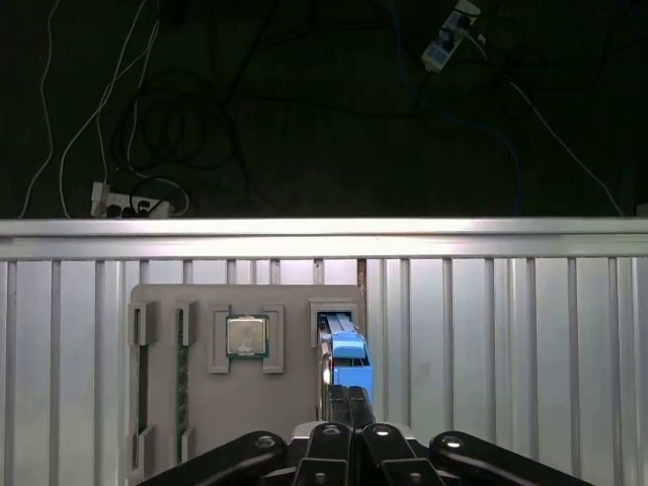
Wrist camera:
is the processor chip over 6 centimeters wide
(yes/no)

no

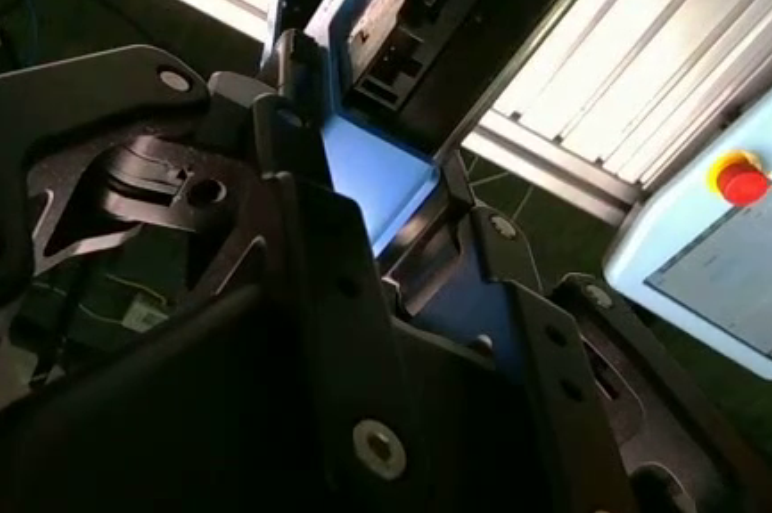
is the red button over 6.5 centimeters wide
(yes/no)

no

